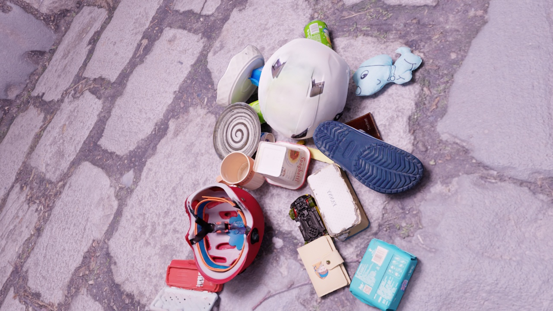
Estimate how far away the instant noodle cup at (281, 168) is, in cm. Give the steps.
Endpoints: (255, 158), (308, 169)
Actual span ≈ 13.4 cm
Span in the image = √((308 − 255)² + (169 − 158)²) = 54 px
Focal length ≈ 400 px
Depth = focal length × actual span ÷ span in the image = 400 × 13.4 ÷ 54 = 99.3 cm
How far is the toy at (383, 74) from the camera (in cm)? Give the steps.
Endpoints: (353, 81), (421, 57)
Actual span ≈ 17.7 cm
Span in the image = √((421 − 353)² + (81 − 57)²) = 72 px
Depth = focal length × actual span ÷ span in the image = 400 × 17.7 ÷ 72 = 98.3 cm
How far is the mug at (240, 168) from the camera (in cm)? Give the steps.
Endpoints: (220, 165), (265, 179)
Actual span ≈ 12.1 cm
Span in the image = √((265 − 220)² + (179 − 165)²) = 47 px
Depth = focal length × actual span ÷ span in the image = 400 × 12.1 ÷ 47 = 103.0 cm
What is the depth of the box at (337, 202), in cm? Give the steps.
Endpoints: (320, 169), (353, 235)
Actual span ≈ 17.0 cm
Span in the image = √((353 − 320)² + (235 − 169)²) = 74 px
Depth = focal length × actual span ÷ span in the image = 400 × 17.0 ÷ 74 = 91.9 cm
